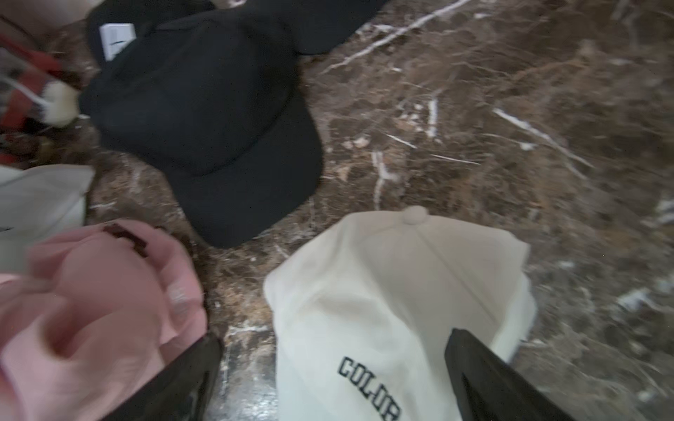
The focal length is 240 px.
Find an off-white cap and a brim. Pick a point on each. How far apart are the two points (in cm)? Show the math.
Off-white cap: at (370, 316), depth ≈ 16.6 cm
Brim: at (235, 200), depth ≈ 23.8 cm
Difference in the image plane ≈ 14.9 cm
Depth difference = 23.8 - 16.6 = 7.2 cm
Total distance = √(difference in the image plane² + depth difference²) = √(14.9² + 7.2²) = 16.5 cm
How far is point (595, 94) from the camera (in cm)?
19.8
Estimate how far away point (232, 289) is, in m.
0.243
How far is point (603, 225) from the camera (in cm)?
17.8
